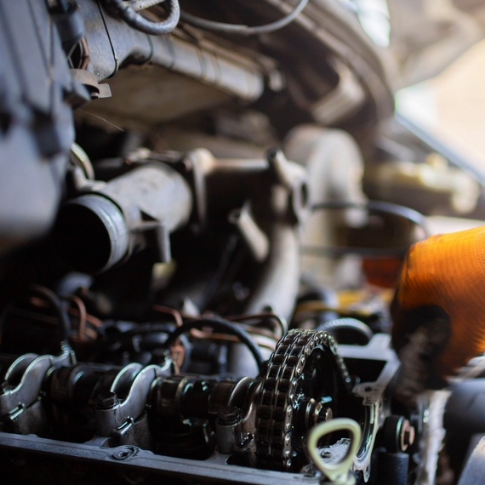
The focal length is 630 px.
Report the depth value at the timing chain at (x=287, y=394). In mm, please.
It's roughly 457 mm from the lens.
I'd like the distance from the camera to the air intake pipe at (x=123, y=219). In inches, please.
Estimated at 23.2 in.
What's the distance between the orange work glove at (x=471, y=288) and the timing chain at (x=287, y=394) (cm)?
I'd say 20.8 cm.
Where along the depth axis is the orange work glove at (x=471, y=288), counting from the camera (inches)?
Its depth is about 22.3 in.
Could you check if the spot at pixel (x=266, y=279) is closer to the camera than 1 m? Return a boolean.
True
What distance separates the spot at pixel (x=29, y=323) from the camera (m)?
Its depth is about 0.745 m.
